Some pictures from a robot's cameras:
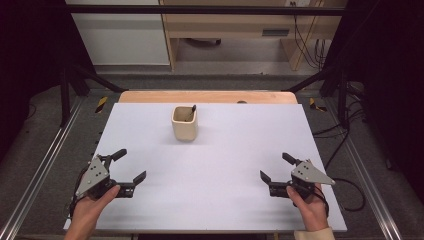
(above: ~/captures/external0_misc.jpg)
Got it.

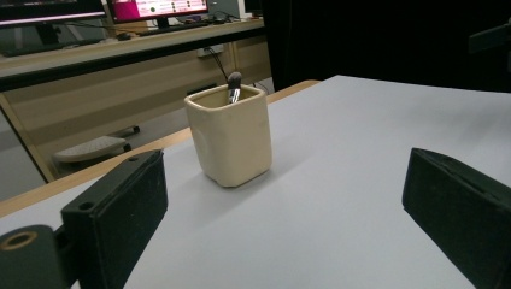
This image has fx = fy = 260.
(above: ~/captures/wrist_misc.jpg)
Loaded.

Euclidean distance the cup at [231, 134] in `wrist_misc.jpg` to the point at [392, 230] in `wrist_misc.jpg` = 18.6 cm
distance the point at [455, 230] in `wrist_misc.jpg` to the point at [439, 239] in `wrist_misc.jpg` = 0.7 cm
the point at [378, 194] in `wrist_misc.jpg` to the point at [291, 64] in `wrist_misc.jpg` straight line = 138.8 cm
